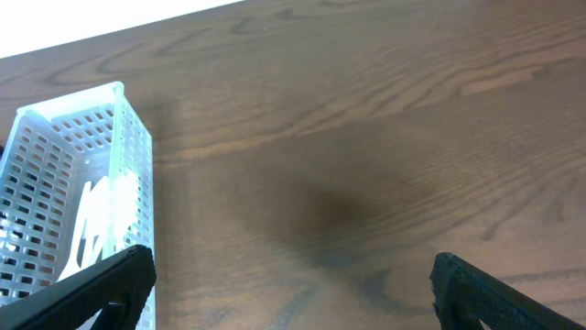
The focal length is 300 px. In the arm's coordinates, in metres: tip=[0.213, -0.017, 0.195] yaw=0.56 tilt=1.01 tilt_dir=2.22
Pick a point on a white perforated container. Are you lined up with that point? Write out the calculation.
White perforated container: at (80, 140)
Spot straight below the gripper: (323, 326)
Gap right in the image ≈ -0.300 m
Gap up in the image ≈ 0.207 m
Image right, in the arm's axes = (cos(yaw), sin(yaw)) = (cos(0.56), sin(0.56)) = (0.847, 0.531)
Image up, in the arm's axes = (-sin(yaw), cos(yaw)) = (-0.531, 0.847)
Move = gap right × image right + gap up × image up = -0.300 × (0.847, 0.531) + 0.207 × (-0.531, 0.847) = (-0.364, 0.016) m
Target = tip + move = (0.213, -0.017) + (-0.364, 0.016) = (-0.151, -0.001) m
Length of the move = √((-0.364)² + 0.016²) = 0.364 m
Lined up (within 0.02 m)? 0.364 ≥ 0.02, so no
